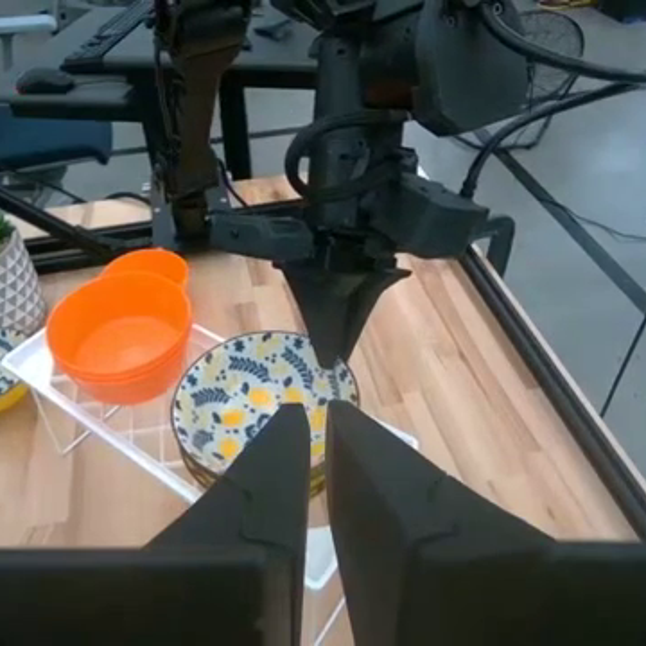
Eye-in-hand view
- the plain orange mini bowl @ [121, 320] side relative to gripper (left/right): left
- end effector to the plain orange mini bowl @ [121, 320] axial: 40.3 cm
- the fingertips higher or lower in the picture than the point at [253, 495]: higher
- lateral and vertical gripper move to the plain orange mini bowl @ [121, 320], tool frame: 13.9 cm to the left, 12.5 cm down
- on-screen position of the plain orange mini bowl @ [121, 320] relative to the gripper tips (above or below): above
